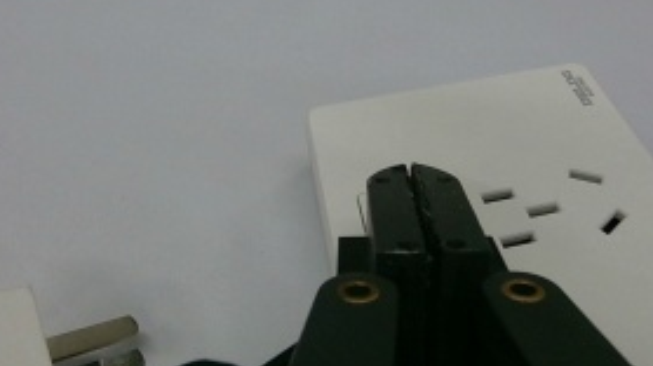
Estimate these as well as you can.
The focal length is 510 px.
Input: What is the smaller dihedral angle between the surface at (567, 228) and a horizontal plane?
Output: 1 degree
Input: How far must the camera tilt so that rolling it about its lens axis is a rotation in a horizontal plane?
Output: 38 degrees
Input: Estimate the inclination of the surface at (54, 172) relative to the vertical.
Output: 90 degrees
